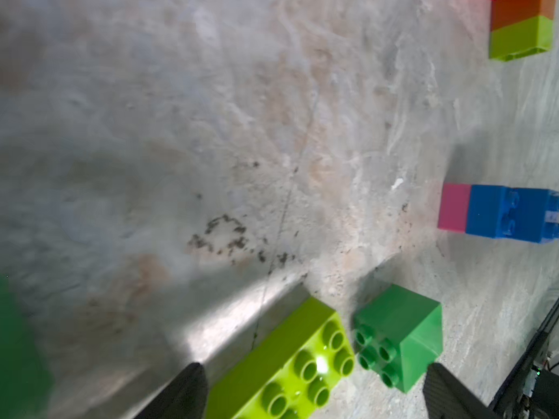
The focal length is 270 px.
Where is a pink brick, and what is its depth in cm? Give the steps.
Location: (454, 207)
Edges: (451, 230), (457, 184)
Span in the image = √((457 - 451)² + (230 - 184)²) = 46 px
Real span ≈ 3.1 cm
Distance from the camera = focal length × real span / span in the image = 270 × 3.1 / 46 = 18.2 cm
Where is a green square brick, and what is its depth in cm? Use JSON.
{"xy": [521, 39], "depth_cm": 20.0}
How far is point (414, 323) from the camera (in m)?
0.143
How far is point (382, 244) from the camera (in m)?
0.164
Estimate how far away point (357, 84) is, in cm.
13.6
